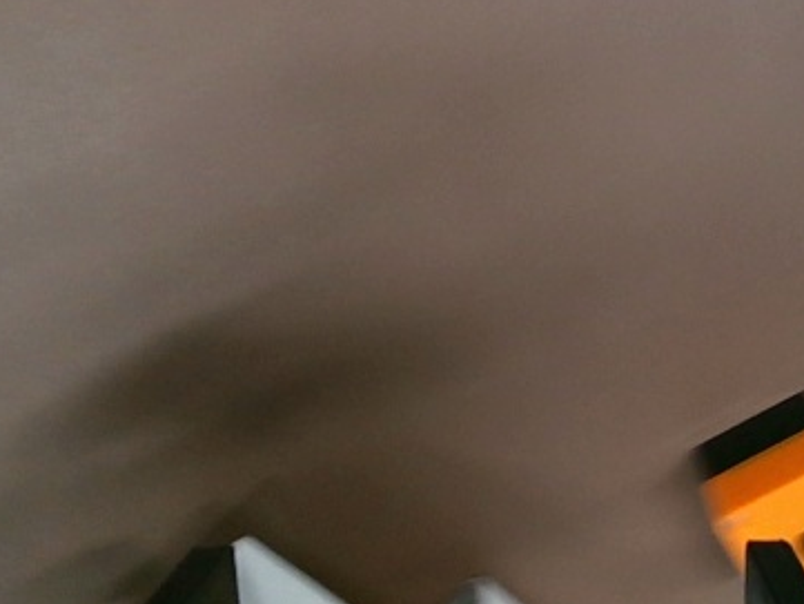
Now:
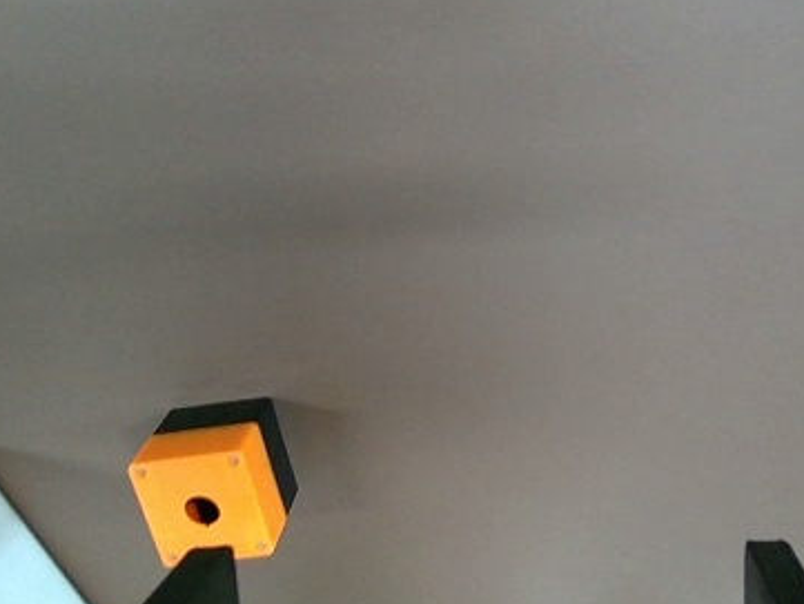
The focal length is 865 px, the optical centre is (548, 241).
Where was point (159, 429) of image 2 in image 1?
[709, 470]
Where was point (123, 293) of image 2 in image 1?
[613, 327]
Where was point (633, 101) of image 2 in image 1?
out of view
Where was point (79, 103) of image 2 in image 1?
[510, 116]
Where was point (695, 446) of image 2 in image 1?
out of view
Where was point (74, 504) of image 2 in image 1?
[613, 599]
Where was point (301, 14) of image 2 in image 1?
out of view
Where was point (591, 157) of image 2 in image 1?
out of view
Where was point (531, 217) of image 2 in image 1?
out of view
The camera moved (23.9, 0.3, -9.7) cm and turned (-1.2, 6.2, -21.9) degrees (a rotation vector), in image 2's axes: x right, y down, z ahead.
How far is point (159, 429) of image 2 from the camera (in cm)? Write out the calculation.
Match in image 1: (709, 470)
Lens distortion: small
With the camera's turn undone = (709, 470) rotated by (1.2, -6.2, 21.9) degrees = (524, 475)
Shift in x = 524 - 159 = 365 px
Pixels from centre = 524 - 548 = -24 px
Depth = (focal length * move right - pixels from centre * move ahead) / shift = (865 * 23.9 - (-24) * (-9.7)) / 365 = (20673.5 - 232.8) / 365 = 20440.7 / 365 = 56.0 cm
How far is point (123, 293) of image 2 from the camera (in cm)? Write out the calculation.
Match in image 1: (613, 327)
Lens distortion: small
With the camera's turn undone = (613, 327) rotated by (1.2, -6.2, 21.9) degrees = (488, 309)
Shift in x = 488 - 123 = 365 px
Pixels from centre = 488 - 548 = -60 px
Depth = (focal length * move right - pixels from centre * move ahead) / shift = (865 * 23.9 - (-60) * (-9.7)) / 365 = (20673.5 - 582) / 365 = 20091.5 / 365 = 55.0 cm
